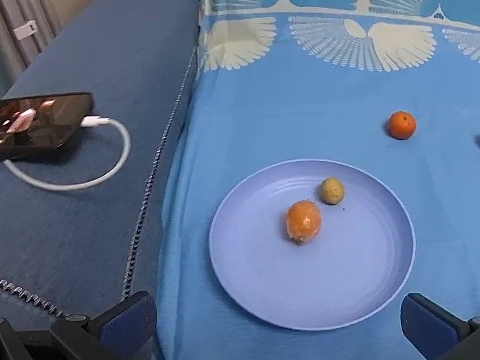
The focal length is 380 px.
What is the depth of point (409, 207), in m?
0.418
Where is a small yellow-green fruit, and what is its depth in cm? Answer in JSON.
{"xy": [332, 191], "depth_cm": 40.6}
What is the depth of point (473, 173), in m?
0.443
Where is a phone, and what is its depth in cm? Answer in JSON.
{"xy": [17, 125], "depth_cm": 26.9}
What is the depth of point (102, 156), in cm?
29.5
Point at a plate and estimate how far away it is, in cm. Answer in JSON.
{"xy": [343, 287], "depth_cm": 35.3}
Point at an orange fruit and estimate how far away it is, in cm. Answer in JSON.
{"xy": [304, 221], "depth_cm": 37.0}
